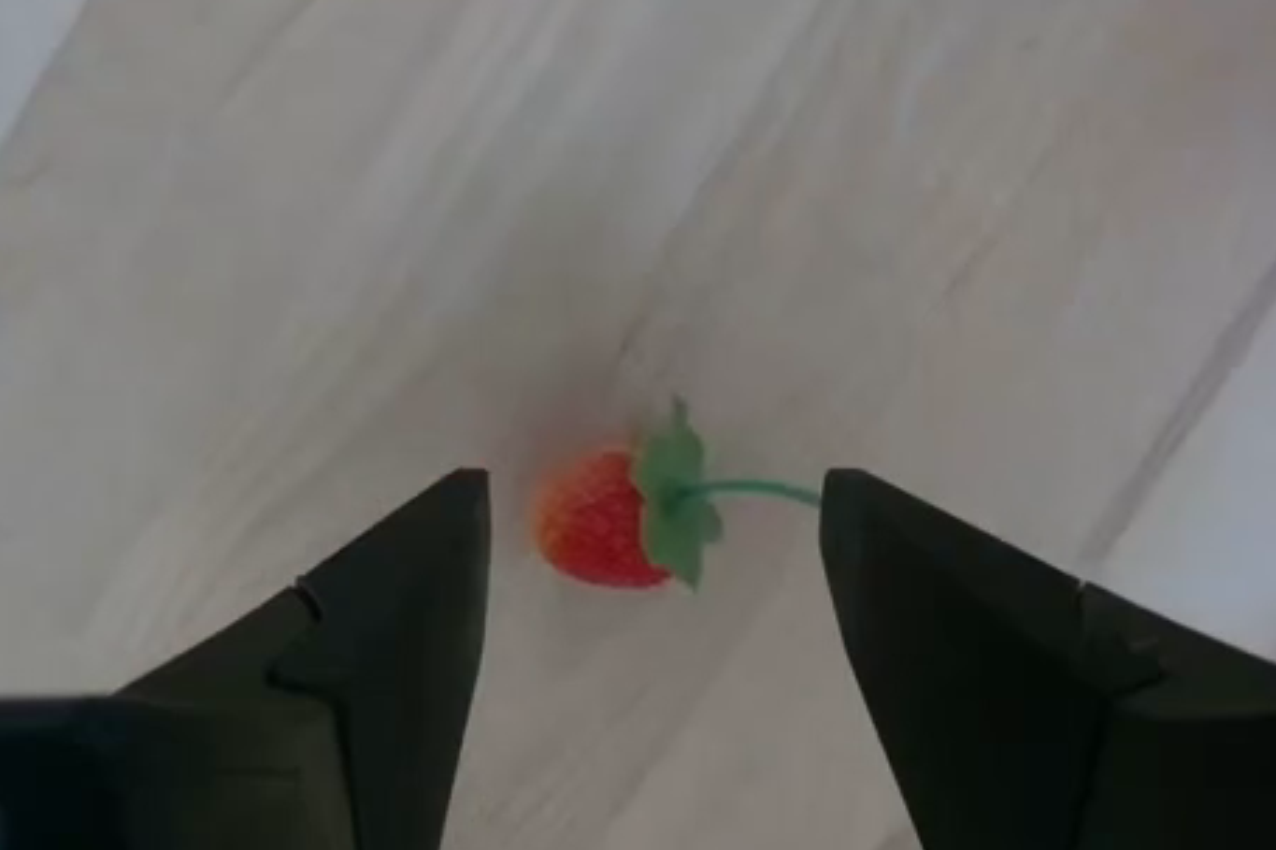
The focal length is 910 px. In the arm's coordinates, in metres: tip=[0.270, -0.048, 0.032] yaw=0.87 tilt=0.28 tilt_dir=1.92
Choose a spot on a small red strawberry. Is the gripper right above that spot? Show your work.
Small red strawberry: pixel (612, 520)
Where the gripper would land: (621, 463)
Gap right in the picture ~ -0.002 m
Gap up in the picture ~ -0.008 m
Picture right, in the arm's axes = (cos(yaw), sin(yaw)) = (cos(0.87), sin(0.87)) = (0.645, 0.764)
Picture up, in the arm's axes = (-sin(yaw), cos(yaw)) = (-0.764, 0.645)
Move = gap right * picture right + gap up * picture up = -0.002 * (0.645, 0.764) + (-0.008) * (-0.764, 0.645) = (0.005, -0.007) m
New position = tip + move = (0.270, -0.048) + (0.005, -0.007) = (0.275, -0.055) m
Distance to move = sqrt(0.005**2 + (-0.007)**2) = 0.009 m
Lined up (within 0.02 m)? 0.009 < 0.02, so yes
